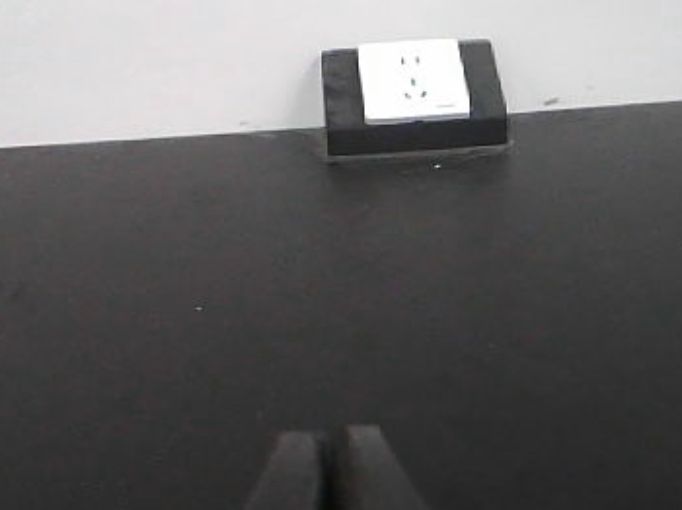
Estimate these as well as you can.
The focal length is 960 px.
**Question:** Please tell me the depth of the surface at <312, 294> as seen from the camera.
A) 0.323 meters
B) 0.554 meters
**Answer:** B) 0.554 meters

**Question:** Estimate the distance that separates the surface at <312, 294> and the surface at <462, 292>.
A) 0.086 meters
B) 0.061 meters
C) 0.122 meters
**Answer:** A) 0.086 meters

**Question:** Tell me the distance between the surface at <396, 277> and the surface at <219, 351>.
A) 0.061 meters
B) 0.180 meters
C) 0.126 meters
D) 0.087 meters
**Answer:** C) 0.126 meters

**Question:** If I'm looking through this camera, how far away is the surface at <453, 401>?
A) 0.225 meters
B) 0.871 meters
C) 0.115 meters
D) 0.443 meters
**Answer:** D) 0.443 meters

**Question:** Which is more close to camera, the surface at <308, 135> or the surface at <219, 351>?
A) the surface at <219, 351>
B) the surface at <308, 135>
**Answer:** A) the surface at <219, 351>

